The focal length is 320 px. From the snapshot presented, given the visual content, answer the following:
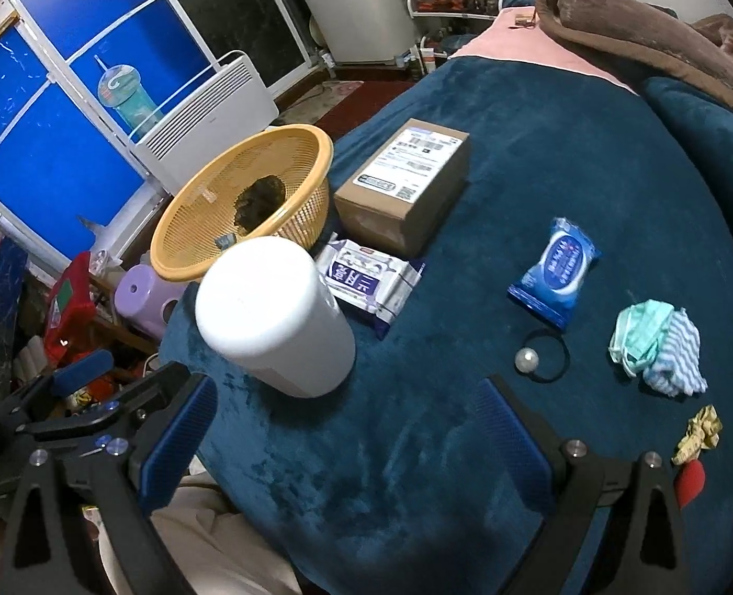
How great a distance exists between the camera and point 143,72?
3.162ft

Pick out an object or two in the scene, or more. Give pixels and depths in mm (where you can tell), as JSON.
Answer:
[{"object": "pearl hair tie", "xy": [543, 355]}, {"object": "blue blanket", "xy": [530, 170], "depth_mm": 384}, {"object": "blue wipes pack", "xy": [554, 274], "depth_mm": 280}]

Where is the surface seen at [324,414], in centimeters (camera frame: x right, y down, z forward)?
(-3.9, 11.4, 29.5)

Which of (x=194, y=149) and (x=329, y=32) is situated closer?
(x=194, y=149)

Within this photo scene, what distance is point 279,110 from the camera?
1652 mm

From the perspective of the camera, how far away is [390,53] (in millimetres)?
1338

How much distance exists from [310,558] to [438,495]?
0.141m

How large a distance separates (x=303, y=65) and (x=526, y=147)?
75.96 inches

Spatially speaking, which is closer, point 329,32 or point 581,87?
point 581,87

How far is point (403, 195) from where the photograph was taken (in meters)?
0.300

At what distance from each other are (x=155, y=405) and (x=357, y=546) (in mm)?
233

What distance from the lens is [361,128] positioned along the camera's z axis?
1.747 ft

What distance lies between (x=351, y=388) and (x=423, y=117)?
454 millimetres

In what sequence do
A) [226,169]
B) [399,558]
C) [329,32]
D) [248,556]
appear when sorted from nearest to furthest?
[399,558], [248,556], [226,169], [329,32]

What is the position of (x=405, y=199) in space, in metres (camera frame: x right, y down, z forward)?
(0.038, -0.093, 0.295)

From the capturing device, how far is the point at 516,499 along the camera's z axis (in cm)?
22.0

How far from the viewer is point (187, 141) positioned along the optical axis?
116.7 centimetres

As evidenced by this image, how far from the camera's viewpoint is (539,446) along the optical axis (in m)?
0.072
